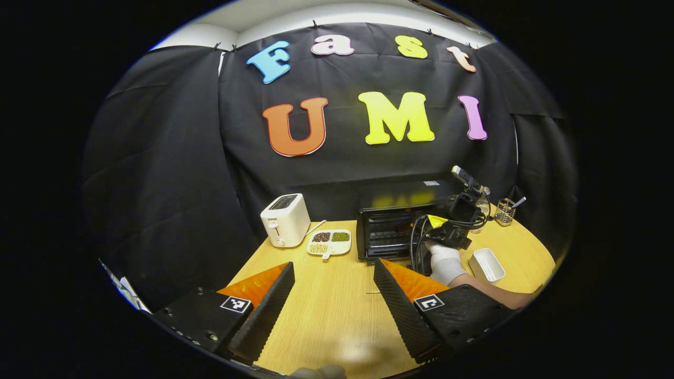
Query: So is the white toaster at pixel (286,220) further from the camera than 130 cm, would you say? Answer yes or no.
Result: no
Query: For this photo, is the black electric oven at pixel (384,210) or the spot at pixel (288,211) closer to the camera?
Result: The black electric oven at pixel (384,210), it seems.
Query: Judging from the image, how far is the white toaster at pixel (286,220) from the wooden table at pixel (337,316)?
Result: Roughly 36 cm in a straight line.
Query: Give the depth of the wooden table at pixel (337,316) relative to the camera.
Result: It's roughly 28 cm from the lens.
